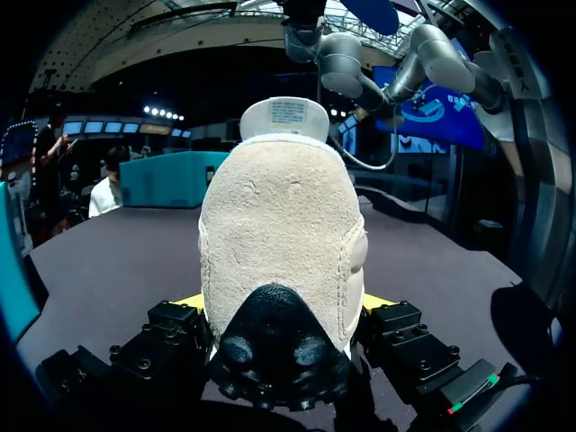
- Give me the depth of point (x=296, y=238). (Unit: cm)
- 6.8 centimetres
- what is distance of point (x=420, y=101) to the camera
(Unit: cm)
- 105.3 centimetres
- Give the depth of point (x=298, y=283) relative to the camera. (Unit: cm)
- 6.5 centimetres
